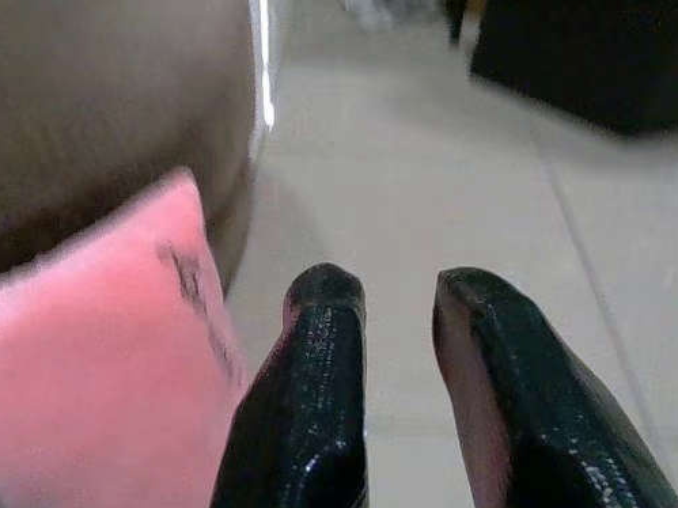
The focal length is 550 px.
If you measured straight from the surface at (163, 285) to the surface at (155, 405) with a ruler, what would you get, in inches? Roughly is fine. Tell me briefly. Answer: About 3 inches.
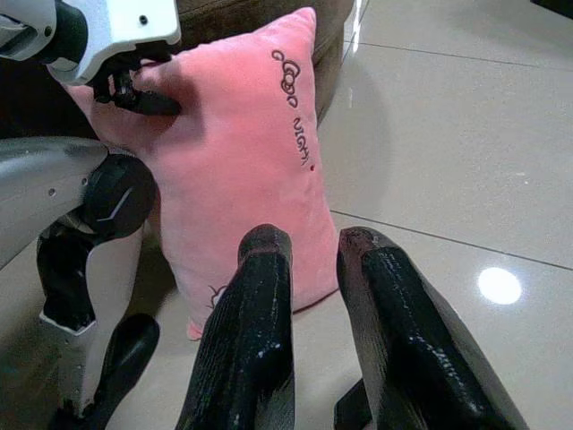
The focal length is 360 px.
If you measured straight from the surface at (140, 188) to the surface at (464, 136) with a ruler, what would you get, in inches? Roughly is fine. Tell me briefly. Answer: About 26 inches.
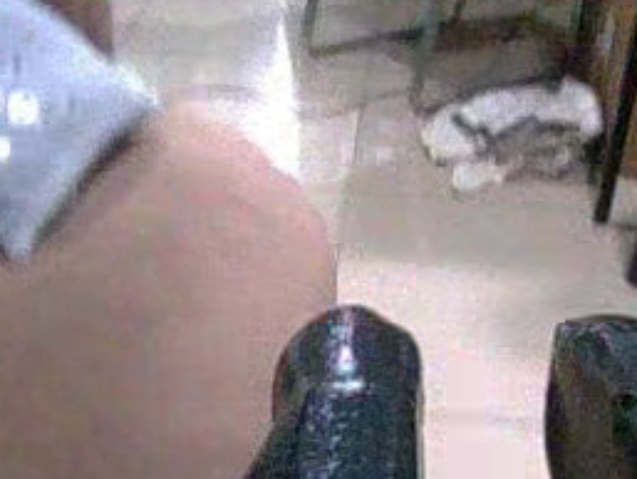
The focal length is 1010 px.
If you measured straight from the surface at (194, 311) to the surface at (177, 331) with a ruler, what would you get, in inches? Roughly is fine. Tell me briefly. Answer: About 1 inch.
